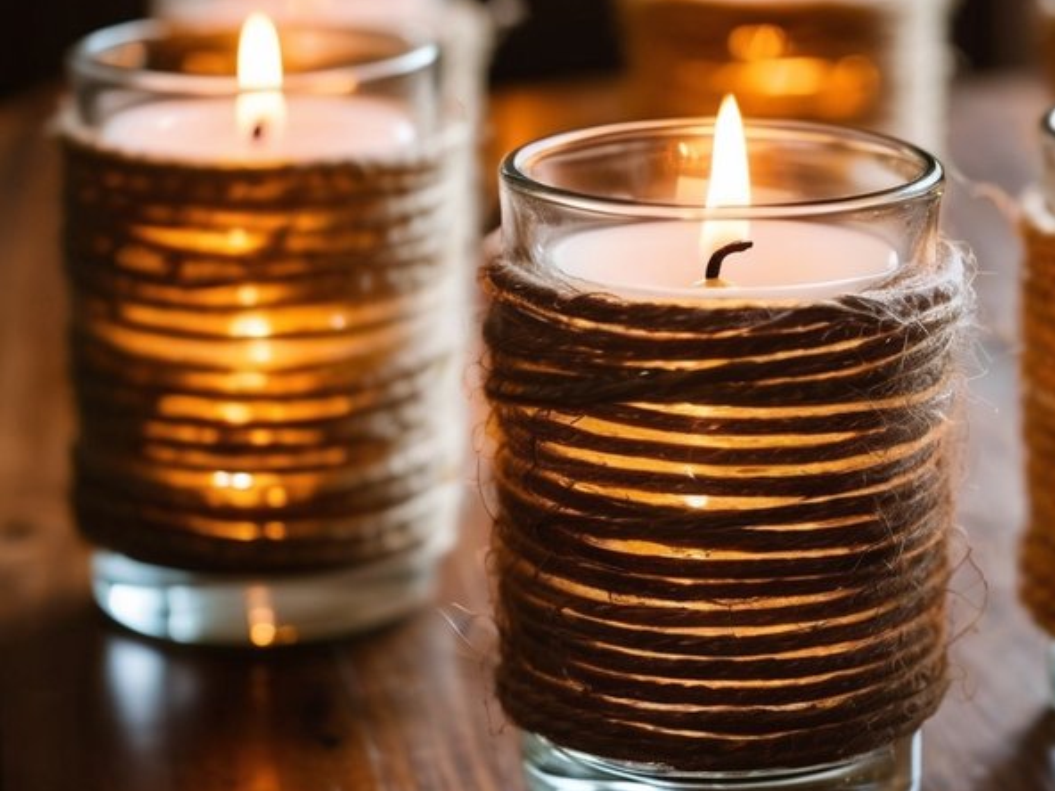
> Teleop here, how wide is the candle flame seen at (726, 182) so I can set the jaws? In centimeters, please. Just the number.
0.6
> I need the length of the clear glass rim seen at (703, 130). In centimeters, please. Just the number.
6.4
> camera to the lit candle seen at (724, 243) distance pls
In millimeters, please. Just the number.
575
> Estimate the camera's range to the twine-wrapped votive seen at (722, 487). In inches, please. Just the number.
22.2
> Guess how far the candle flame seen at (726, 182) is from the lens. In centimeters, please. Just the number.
59.5
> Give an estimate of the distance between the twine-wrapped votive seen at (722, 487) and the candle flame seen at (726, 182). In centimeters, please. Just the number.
5.3
